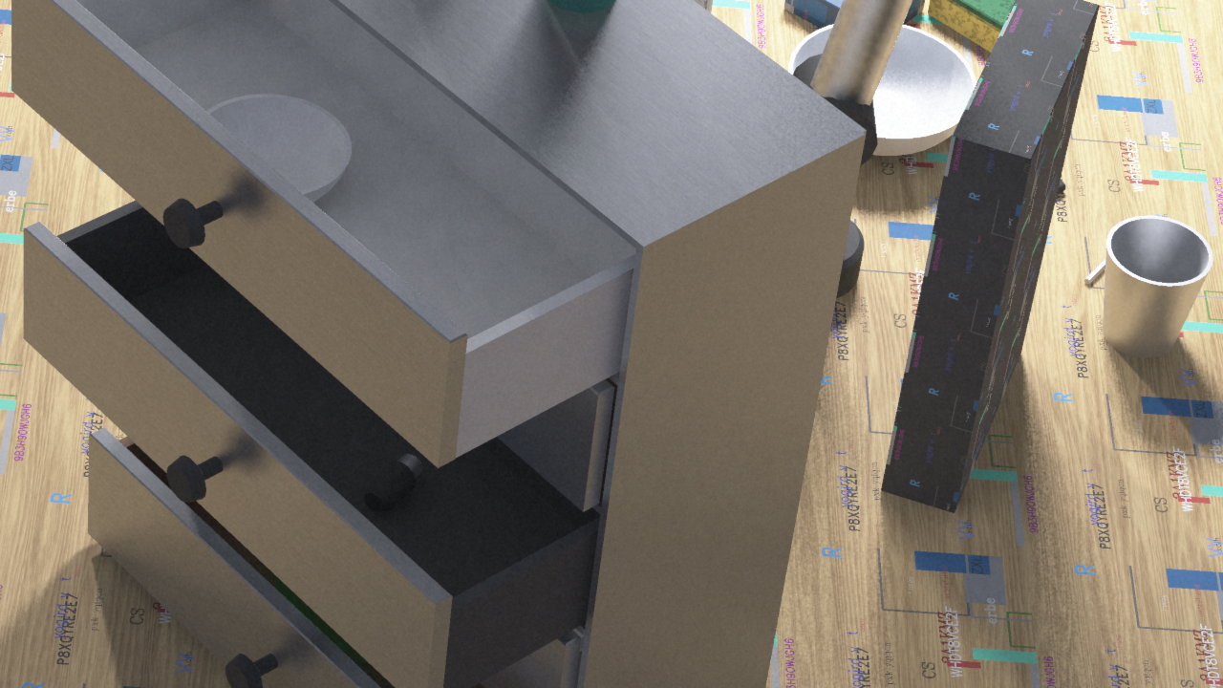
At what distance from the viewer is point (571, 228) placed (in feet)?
7.254

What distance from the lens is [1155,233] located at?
9.268 ft

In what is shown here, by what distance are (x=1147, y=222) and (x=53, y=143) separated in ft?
2.595

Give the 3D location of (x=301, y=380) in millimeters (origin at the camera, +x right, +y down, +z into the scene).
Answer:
(-189, 22, 2419)

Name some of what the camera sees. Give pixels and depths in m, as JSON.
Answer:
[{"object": "cup", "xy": [1151, 283], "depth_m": 2.765}]

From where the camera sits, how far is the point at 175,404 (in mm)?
2306

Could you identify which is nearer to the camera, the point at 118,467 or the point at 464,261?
the point at 464,261

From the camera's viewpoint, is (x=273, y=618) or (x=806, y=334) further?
(x=273, y=618)

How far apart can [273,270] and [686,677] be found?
16.48 inches

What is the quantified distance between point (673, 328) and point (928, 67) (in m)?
0.906

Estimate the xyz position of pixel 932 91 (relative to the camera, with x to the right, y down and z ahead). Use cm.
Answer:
(24.3, -19.2, 300.9)

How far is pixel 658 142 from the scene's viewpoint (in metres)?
2.157

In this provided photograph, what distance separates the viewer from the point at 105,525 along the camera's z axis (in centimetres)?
255.7

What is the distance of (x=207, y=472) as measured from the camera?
2.285 metres

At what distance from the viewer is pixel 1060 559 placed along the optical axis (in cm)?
266.4

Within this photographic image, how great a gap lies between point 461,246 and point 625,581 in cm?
21.9

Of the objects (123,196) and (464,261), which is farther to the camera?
(123,196)

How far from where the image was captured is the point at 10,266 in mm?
2779
